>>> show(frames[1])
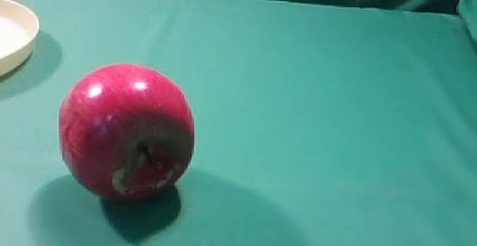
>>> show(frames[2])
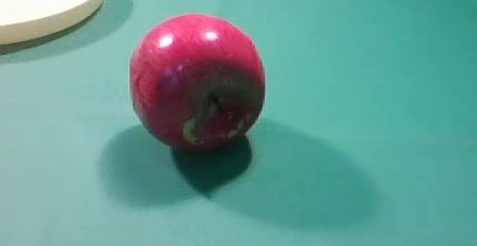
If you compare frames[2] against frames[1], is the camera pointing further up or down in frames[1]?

Up.

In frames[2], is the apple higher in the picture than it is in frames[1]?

Yes.

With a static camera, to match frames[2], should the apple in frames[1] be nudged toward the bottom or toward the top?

Toward the top.

